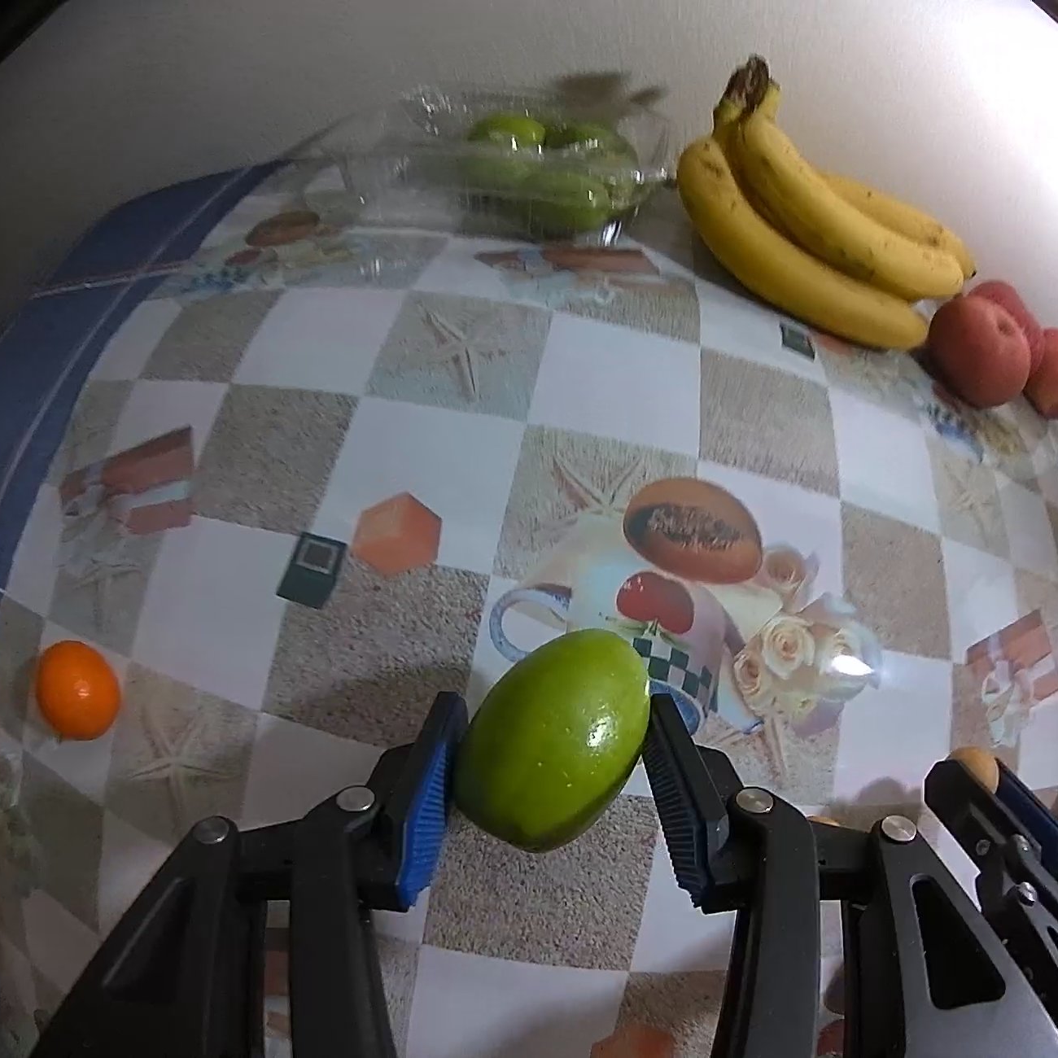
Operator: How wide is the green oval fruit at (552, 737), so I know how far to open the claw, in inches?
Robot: 1.4 in
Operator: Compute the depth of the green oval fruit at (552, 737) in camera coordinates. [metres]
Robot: 0.093 m
